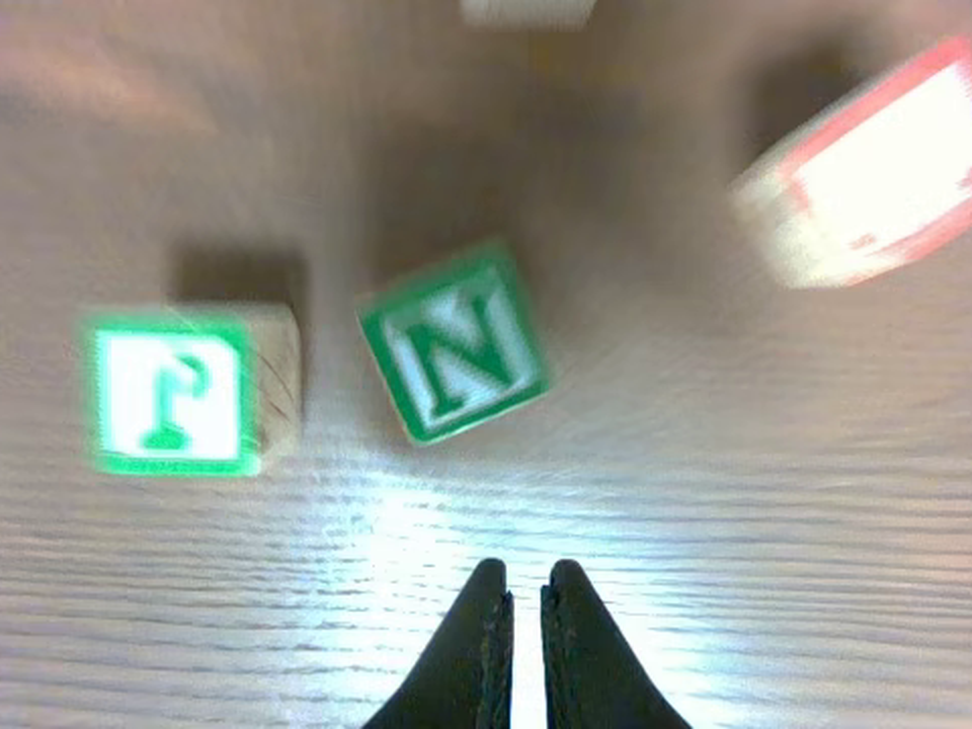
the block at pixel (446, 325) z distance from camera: 12.1 cm
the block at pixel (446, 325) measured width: 2.9 cm
